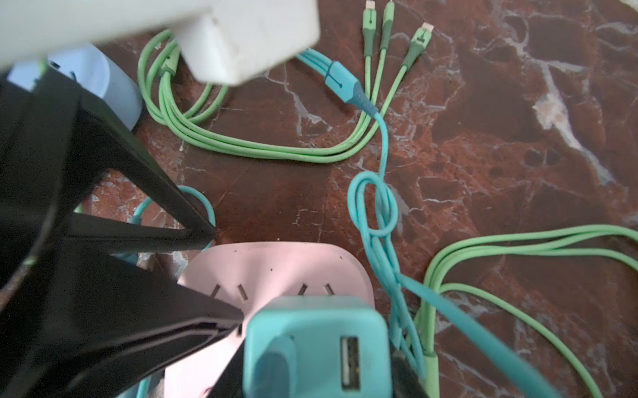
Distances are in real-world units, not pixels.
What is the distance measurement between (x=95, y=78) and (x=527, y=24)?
28.4cm

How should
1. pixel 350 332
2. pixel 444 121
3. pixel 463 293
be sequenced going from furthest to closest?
pixel 444 121 → pixel 463 293 → pixel 350 332

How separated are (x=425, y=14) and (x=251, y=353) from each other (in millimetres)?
223

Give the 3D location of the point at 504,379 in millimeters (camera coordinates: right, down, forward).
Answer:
(103, 94, 132)

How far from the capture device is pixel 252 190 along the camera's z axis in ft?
0.504

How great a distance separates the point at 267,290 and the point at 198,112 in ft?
0.410

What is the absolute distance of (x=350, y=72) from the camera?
6.68 inches

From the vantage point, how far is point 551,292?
14.1 centimetres

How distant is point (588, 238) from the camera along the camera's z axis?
145 millimetres

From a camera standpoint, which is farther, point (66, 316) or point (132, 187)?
point (132, 187)

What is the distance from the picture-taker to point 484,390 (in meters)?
0.131

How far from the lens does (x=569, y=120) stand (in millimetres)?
161

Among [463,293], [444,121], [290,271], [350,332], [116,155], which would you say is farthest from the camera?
[444,121]

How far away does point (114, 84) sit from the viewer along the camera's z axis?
13.7 centimetres

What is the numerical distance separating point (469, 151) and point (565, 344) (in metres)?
0.115

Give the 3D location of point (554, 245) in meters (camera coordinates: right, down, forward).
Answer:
(0.136, 0.026, 0.141)

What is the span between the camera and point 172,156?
158 mm

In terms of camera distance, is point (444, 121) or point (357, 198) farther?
point (444, 121)

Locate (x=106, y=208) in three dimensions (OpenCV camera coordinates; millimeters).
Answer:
(-139, 6, 152)

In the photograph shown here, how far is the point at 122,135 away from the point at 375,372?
11.4 cm

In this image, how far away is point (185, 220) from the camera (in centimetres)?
12.0

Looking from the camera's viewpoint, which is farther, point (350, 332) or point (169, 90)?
point (169, 90)

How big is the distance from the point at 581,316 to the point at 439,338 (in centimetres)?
8.2
